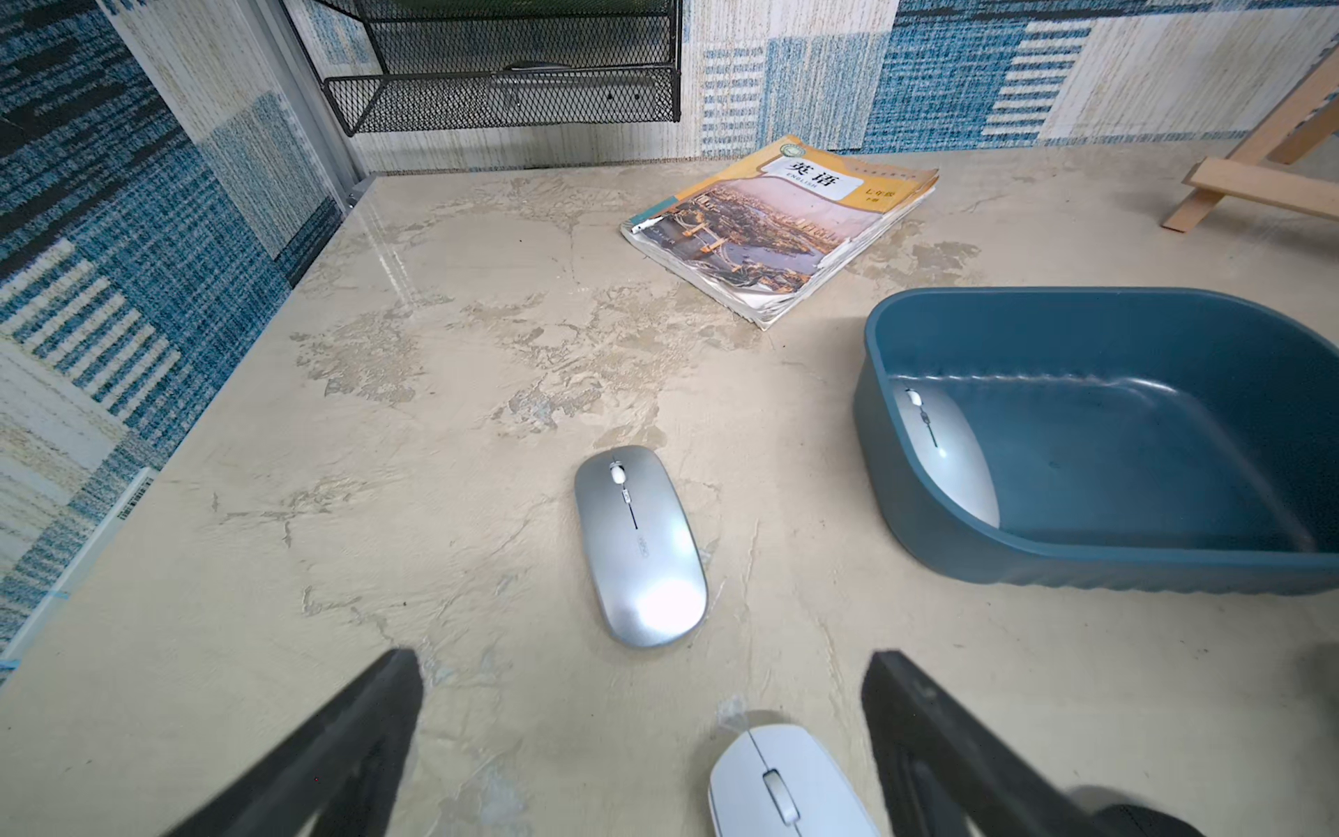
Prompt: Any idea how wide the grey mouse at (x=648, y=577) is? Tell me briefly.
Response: About 5.4 centimeters across.

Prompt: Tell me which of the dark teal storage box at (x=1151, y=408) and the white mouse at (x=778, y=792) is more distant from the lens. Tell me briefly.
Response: Farther: the dark teal storage box

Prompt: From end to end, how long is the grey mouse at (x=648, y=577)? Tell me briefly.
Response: 10.3 centimeters.

